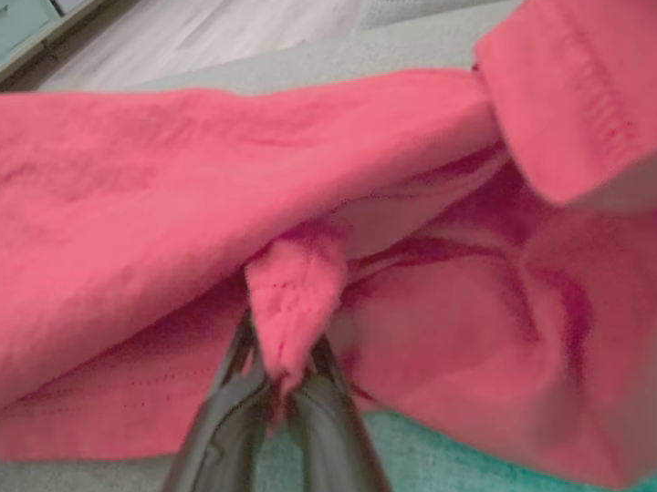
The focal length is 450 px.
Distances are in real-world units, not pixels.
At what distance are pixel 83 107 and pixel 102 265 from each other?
65 millimetres

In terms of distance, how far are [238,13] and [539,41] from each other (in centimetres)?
184.2

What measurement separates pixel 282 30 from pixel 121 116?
1.447 m

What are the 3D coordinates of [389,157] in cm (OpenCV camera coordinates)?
(1.2, -1.8, 9.3)

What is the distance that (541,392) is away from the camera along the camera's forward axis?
0.087 meters

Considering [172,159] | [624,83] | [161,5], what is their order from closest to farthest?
[624,83]
[172,159]
[161,5]

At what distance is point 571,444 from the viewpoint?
0.085 meters

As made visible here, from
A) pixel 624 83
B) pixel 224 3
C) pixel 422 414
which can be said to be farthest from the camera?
pixel 224 3

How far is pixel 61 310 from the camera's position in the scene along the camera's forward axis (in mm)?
94

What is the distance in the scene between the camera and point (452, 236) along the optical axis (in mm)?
114

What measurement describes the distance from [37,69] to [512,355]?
2.688 metres

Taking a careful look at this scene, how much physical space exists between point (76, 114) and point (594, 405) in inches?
5.99

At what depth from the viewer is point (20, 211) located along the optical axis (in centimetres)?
12.2

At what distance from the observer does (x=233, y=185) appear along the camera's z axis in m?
0.102

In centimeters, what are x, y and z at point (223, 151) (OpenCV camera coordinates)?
(-2.7, -2.4, 11.3)

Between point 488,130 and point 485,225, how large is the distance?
0.024m

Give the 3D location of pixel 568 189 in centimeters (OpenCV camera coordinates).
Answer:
(3.5, -0.8, 7.1)

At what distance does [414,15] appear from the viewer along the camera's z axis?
42.4 cm

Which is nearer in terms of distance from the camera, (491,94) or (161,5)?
(491,94)

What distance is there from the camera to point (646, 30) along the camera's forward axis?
0.257ft

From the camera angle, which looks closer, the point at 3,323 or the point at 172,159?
the point at 3,323

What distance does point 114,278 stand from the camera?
0.309ft
